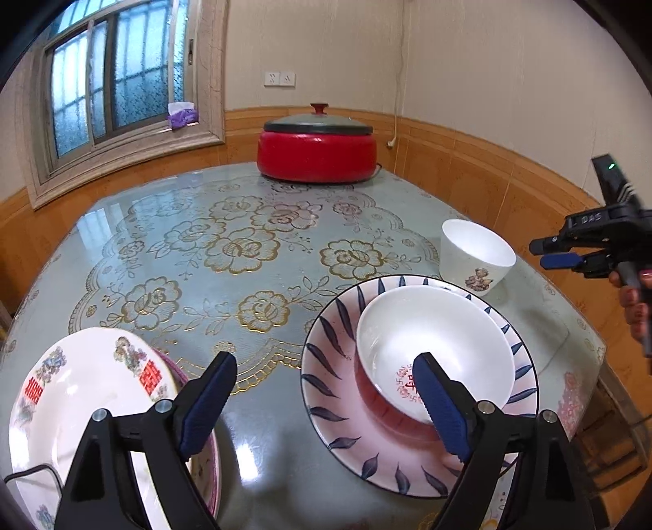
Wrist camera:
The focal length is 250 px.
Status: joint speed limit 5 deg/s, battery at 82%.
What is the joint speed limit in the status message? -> The joint speed limit is 5 deg/s.
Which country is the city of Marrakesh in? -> Morocco
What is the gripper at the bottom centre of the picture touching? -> It appears to be gripping the white bowl that sits on the pink plate.
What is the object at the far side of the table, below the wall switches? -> It is a red pot with a lid on it.
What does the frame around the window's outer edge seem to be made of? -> Wood, by the look of it
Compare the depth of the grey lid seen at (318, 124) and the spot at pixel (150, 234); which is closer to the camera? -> The spot at pixel (150, 234)
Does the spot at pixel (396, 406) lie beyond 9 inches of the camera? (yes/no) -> No
